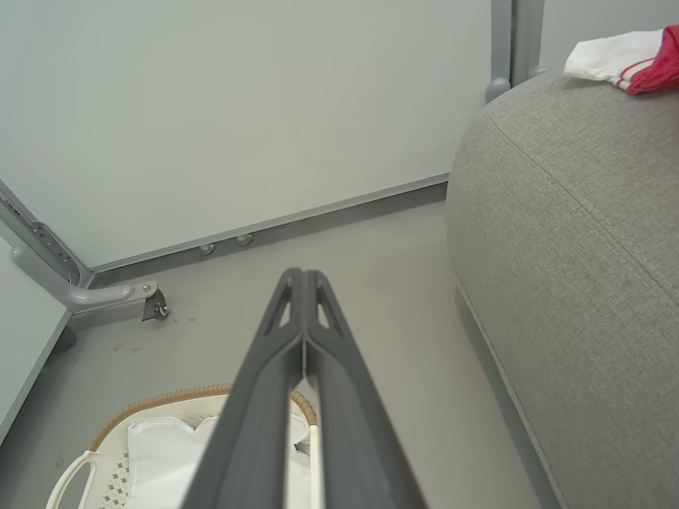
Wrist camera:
Which has more distance from the camera: the spot at pixel (162, 216) or the spot at pixel (174, 469)?
The spot at pixel (162, 216).
What depth would a depth sensor at the camera report for the spot at pixel (675, 377)?
20.3 centimeters.
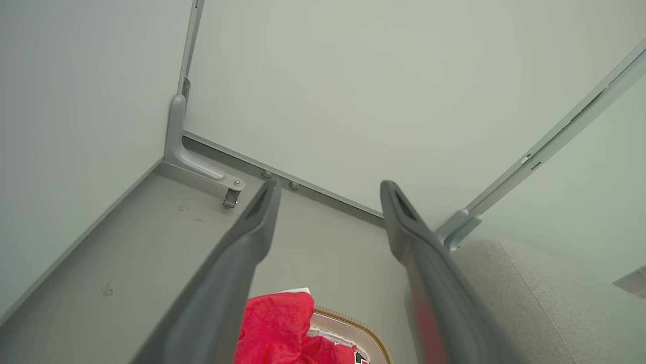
Which has more distance from the camera: the spot at pixel (374, 297) or the spot at pixel (185, 268)?
The spot at pixel (374, 297).
What depth would a depth sensor at the camera report for the spot at pixel (141, 28)?
33.4 centimeters.
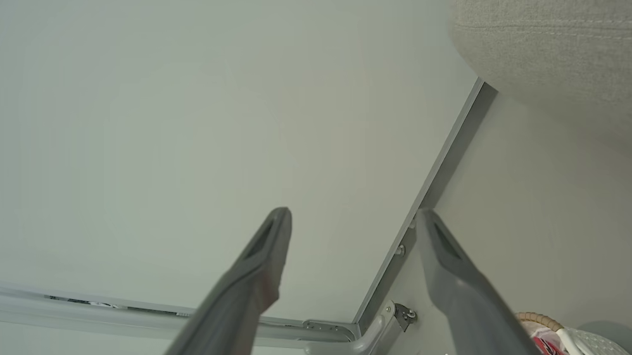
Which has more distance from the camera: the spot at pixel (155, 318) or the spot at pixel (63, 61)?
The spot at pixel (155, 318).
What depth would a depth sensor at the camera report for the spot at pixel (306, 353)?
81.5 centimeters.
